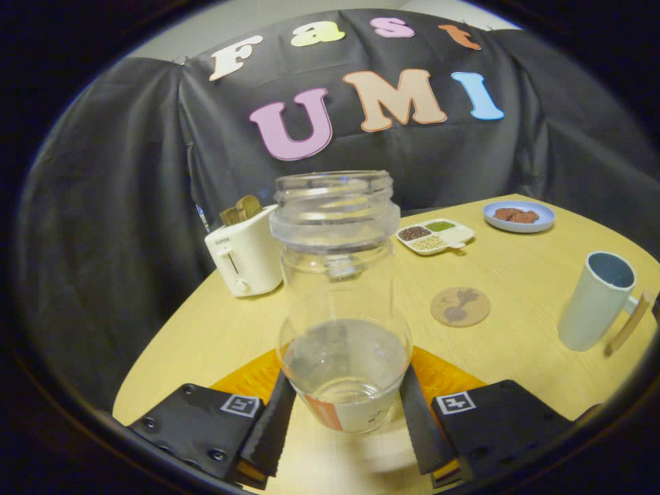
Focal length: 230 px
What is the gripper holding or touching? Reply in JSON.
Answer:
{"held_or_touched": "clear jar"}
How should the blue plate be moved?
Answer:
Keep it level and lift it by the rim so the food on it doesn't slide off.
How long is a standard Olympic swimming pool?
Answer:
An Olympic swimming pool is 50 metres long.
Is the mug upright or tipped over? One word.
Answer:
Upright
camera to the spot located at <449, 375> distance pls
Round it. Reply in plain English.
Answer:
Around 9 centimetres.
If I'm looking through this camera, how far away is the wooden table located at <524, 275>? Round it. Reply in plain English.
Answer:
I'd say 29 centimetres.
